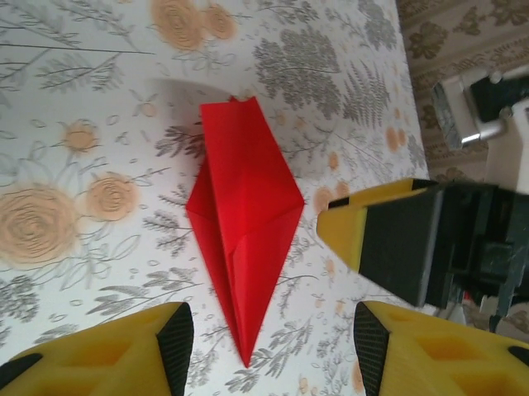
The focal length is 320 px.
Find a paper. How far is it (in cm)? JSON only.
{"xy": [244, 214], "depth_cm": 23.8}
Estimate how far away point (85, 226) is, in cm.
18.2
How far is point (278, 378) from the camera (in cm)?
27.7
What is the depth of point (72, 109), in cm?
18.2
